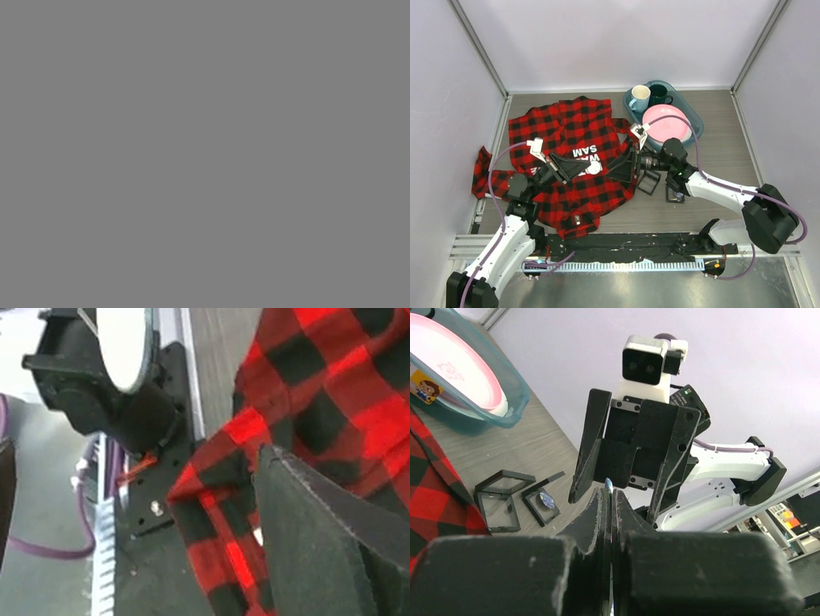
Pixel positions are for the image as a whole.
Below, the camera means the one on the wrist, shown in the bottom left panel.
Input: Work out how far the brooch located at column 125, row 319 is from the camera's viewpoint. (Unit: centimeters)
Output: 14.9 cm
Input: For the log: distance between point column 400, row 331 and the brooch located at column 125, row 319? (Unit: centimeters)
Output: 30.1 cm
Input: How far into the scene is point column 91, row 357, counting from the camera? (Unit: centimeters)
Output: 42.4 cm
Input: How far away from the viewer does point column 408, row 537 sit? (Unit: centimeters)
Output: 9.0 cm
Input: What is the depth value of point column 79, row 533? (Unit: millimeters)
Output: 546 mm
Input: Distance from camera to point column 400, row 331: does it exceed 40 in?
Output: no
